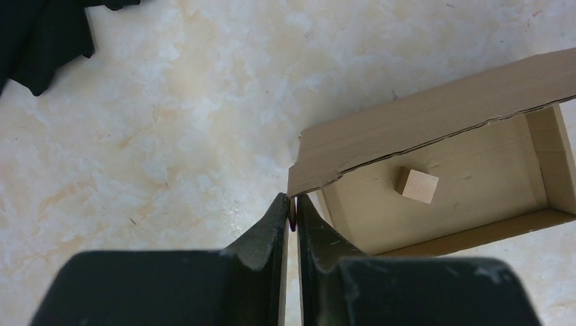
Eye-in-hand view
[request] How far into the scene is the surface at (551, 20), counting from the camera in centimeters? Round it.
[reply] 25
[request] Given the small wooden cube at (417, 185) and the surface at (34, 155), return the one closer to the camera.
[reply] small wooden cube at (417, 185)
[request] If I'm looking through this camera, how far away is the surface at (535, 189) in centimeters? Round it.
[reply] 27
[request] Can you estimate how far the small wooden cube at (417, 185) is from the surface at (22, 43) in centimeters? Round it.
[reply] 39
